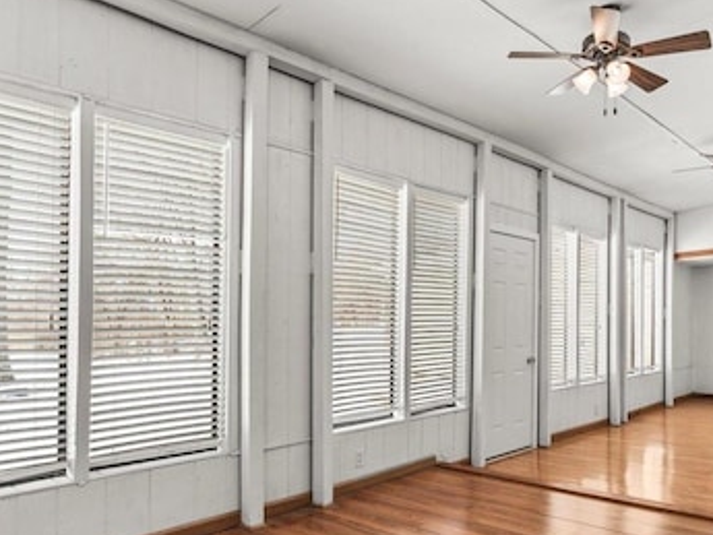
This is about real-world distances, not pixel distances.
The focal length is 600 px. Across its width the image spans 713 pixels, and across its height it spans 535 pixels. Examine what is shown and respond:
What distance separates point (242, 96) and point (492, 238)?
2478 mm

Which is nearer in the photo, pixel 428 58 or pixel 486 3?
pixel 486 3

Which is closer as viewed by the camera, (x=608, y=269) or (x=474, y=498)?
(x=474, y=498)

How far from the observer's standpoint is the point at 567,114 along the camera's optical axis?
489 cm

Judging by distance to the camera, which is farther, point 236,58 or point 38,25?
point 236,58

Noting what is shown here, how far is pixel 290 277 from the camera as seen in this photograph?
13.0ft

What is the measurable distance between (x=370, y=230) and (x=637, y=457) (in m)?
3.24

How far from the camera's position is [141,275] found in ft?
11.2

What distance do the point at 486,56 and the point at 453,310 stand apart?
205cm

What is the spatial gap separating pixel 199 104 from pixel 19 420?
6.19 ft

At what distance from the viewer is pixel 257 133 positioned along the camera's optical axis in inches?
150

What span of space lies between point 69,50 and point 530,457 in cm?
452

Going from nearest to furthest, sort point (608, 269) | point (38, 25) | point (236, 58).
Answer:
point (38, 25), point (236, 58), point (608, 269)

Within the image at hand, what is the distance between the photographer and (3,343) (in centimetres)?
301

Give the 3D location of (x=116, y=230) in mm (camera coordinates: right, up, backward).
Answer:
(-1184, 171, -3357)

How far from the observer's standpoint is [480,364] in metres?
5.07

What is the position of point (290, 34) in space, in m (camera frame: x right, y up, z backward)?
(-0.35, 1.34, -3.78)

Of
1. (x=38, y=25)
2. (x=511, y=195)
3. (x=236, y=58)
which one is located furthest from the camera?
(x=511, y=195)

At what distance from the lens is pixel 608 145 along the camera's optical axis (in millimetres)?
5608

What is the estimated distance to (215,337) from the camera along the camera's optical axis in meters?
3.69

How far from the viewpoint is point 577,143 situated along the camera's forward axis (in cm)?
553

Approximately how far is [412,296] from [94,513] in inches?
101

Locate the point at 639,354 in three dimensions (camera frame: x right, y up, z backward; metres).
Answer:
(3.89, -1.18, -7.68)
